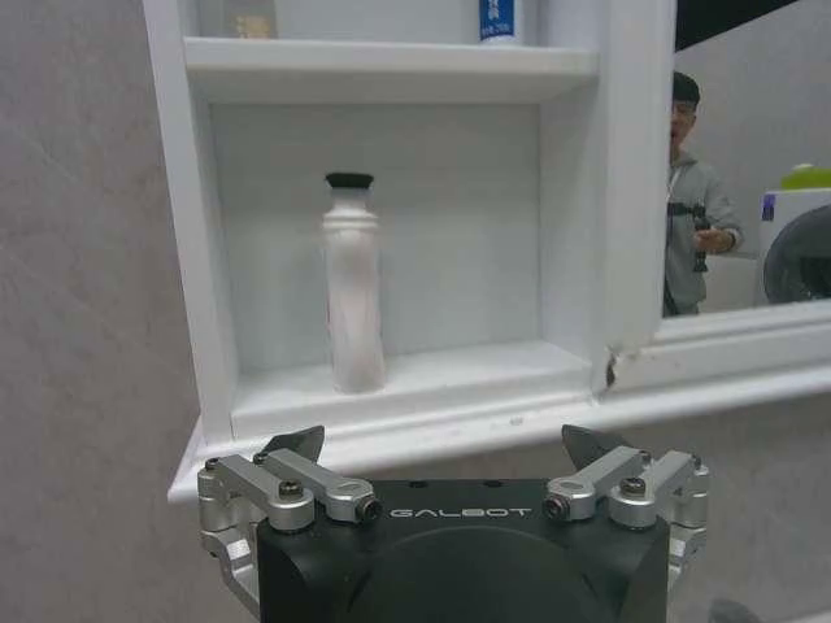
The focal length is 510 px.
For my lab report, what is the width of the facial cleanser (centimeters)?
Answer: Around 3.5 cm.
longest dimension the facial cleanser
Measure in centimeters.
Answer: Around 14.9 cm.
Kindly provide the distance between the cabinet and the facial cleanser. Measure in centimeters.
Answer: Around 13.7 cm.
